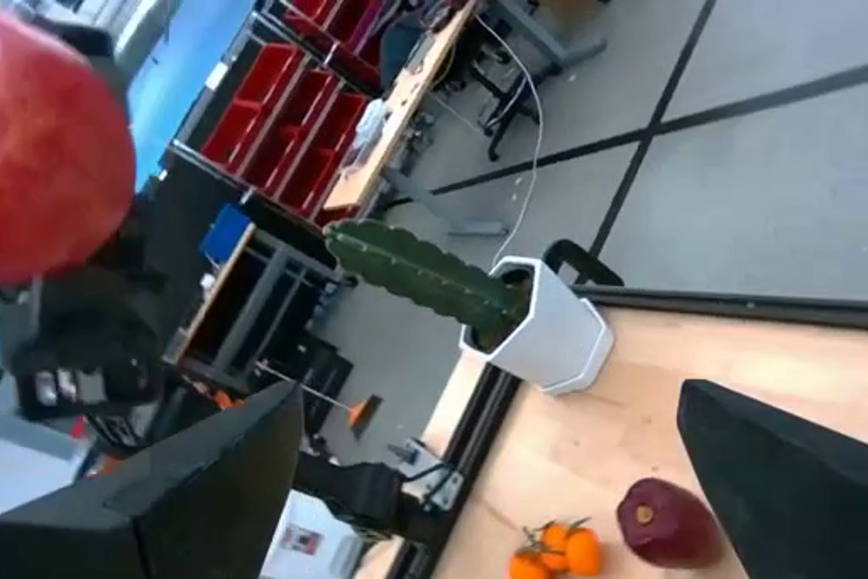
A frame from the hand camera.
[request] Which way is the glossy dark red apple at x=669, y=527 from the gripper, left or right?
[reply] Right, I think.
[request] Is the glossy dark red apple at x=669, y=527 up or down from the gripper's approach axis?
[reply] Move down.
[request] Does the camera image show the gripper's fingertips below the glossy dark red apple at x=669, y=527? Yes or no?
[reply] No.
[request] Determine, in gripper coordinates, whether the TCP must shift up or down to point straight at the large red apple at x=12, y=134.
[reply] It's up in the gripper's frame.
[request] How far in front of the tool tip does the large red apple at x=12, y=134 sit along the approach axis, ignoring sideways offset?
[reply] 0.05 meters in the pointing direction.
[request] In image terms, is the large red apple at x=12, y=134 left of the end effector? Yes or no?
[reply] yes
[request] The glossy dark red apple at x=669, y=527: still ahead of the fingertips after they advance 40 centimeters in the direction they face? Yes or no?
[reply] no
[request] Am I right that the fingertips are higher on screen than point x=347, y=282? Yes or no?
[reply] No.
